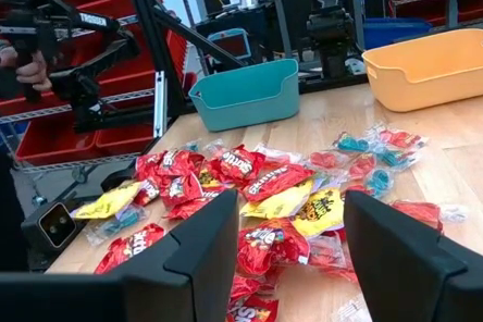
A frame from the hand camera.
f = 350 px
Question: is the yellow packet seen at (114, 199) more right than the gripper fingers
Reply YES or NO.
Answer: NO

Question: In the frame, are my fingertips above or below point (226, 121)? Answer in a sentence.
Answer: In the frame, the fingertips are below point (226, 121).

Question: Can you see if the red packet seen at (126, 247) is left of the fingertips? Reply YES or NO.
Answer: YES

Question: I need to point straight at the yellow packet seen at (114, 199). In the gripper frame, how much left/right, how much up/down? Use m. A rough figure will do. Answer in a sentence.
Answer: Move the gripper 0.20 metres to the left and 0.18 metres down.

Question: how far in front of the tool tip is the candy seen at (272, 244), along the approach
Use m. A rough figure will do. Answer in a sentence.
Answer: In the pointing direction, the distance still to close between the jaws and the candy seen at (272, 244) is 0.15 metres.

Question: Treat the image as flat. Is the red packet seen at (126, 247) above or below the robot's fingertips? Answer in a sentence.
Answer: In the image, the red packet seen at (126, 247) is below the robot's fingertips.

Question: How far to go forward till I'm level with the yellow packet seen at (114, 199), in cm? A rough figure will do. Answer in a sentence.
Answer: In the pointing direction, the distance still to close between the jaws and the yellow packet seen at (114, 199) is 31 centimetres.

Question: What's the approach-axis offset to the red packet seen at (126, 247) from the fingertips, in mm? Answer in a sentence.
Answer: The red packet seen at (126, 247) lies ahead of the gripper tips, along the gripper axis, by 216 millimetres.

